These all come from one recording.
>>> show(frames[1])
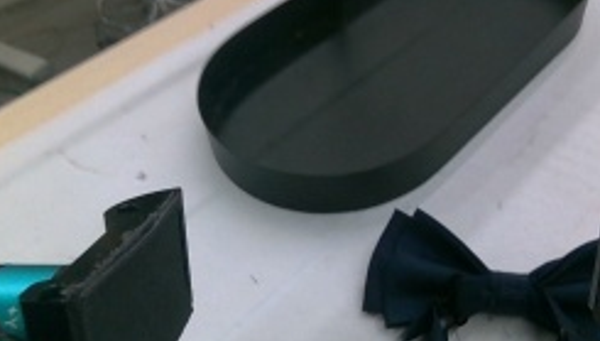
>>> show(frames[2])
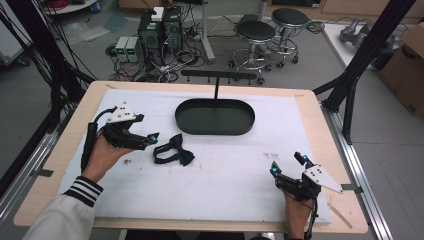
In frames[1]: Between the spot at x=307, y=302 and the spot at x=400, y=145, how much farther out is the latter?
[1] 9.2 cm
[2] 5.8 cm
[2] 5.8 cm

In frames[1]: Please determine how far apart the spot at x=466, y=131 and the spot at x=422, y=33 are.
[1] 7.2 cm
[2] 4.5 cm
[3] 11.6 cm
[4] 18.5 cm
[3] 11.6 cm

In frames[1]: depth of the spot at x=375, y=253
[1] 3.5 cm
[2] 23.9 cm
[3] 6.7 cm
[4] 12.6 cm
[2] 23.9 cm

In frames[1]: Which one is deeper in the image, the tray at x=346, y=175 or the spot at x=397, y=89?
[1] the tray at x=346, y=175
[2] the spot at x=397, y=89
[2] the spot at x=397, y=89

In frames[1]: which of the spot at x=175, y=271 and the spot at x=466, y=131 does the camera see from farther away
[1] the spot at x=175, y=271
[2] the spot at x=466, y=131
[2] the spot at x=466, y=131

